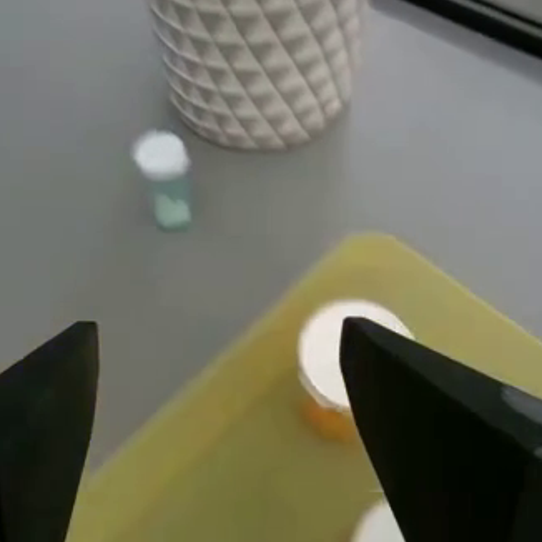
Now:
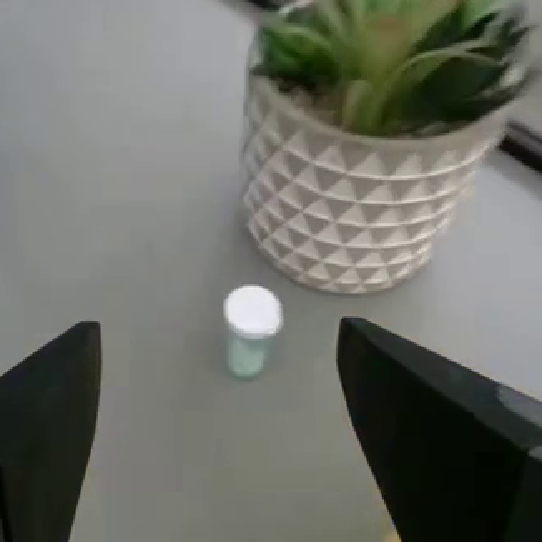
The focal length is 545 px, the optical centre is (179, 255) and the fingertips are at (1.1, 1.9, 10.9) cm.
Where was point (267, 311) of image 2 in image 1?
[170, 149]
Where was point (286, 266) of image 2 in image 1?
[207, 130]
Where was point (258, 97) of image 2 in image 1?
out of view
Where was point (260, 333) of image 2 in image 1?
[166, 171]
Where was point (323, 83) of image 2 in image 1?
out of view
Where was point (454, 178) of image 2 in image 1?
[330, 5]
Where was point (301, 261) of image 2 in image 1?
[217, 121]
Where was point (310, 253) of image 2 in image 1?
[221, 109]
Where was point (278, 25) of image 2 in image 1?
out of view
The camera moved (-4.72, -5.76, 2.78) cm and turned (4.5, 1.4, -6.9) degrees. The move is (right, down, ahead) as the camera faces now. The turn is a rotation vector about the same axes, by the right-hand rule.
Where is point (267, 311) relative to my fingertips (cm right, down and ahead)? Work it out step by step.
Same point in image 1: (170, 149)
Lens distortion: small
Without the rotation = (170, 149) rotated by (-4.5, -1.4, 6.9) degrees = (167, 192)
Disparity in y = 192 − 311 = -119 px
Pixels from centre = 192 − 255 = -63 px
Depth = (focal length × move down − pixels from centre × move ahead) ÷ disparity = (545 × (-5.76) − (-63) × 2.78) ÷ (-119) = (-3139.2 − (-175.14)) ÷ (-119) = -2964.06 ÷ (-119) = 24.9 cm
Right of the camera = (x − centre x) × depth ÷ focal length = (267 − 179) × 24.9 ÷ 545 = 4.0 cm
Down from the camera = (y − centre y) × depth ÷ focal length = (311 − 255) × 24.9 ÷ 545 = 2.6 cm
From the fingertips = (right, down, depth) − fingertips = (4.0, 2.6, 24.9) − (1.1, 1.9, 10.9) = (2.9, 0.7, 14.0) cm
Between the fingers? no
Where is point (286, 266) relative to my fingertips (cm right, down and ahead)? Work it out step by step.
Same point in image 1: (207, 130)
Lens distortion: small
Without the rotation = (207, 130) rotated by (-4.5, -1.4, 6.9) degrees = (205, 178)
Disparity in y = 178 − 266 = -88 px
Pixels from centre = 178 − 255 = -77 px
Depth = (focal length × move down − pixels from centre × move ahead) ÷ disparity = (545 × (-5.76) − (-77) × 2.78) ÷ (-88) = (-3139.2 − (-214.06)) ÷ (-88) = -2925.14 ÷ (-88) = 33.2 cm
Right of the camera = (x − centre x) × depth ÷ focal length = (286 − 179) × 33.2 ÷ 545 = 6.5 cm
Down from the camera = (y − centre y) × depth ÷ focal length = (266 − 255) × 33.2 ÷ 545 = 0.7 cm
From the fingertips = (right, down, depth) − fingertips = (6.5, 0.7, 33.2) − (1.1, 1.9, 10.9) = (5.4, -1.2, 22.3) cm
Between the fingers? no
